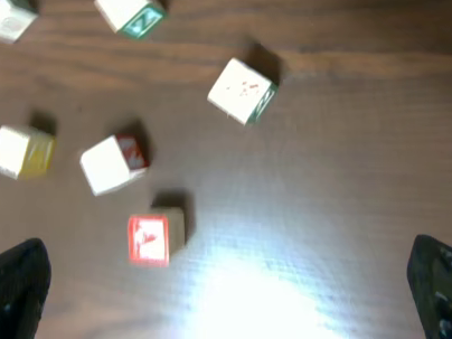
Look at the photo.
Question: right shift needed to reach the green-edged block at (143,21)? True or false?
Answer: False.

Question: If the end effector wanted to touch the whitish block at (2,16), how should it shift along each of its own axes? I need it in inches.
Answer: 6.7 inches to the left / 1.6 inches up / 8.7 inches forward.

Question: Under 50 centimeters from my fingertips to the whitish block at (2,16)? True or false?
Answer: True.

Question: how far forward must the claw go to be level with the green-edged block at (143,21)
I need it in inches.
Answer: 8.0 inches.

